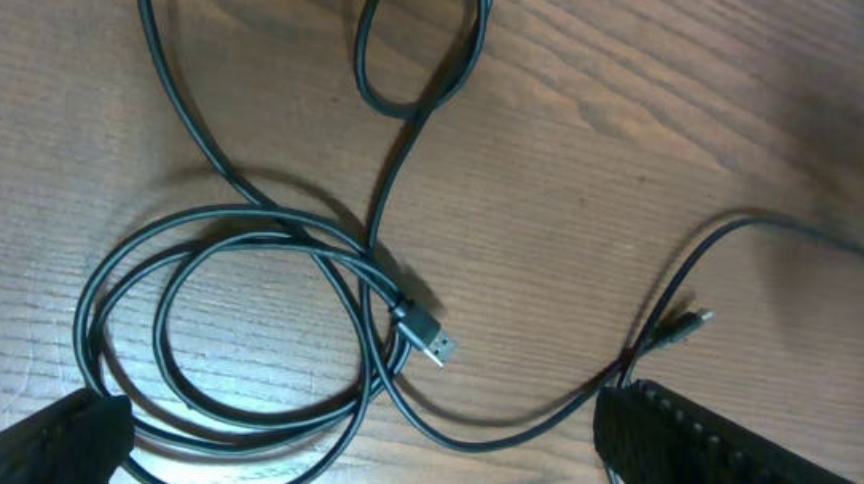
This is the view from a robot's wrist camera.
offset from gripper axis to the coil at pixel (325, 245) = 0.015 m left, 0.031 m down
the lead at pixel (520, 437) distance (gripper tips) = 0.201 m
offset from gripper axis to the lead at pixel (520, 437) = 0.081 m right, 0.139 m down
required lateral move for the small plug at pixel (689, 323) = right
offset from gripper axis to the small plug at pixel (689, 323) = 0.182 m right, 0.101 m down
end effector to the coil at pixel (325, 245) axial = 0.125 m
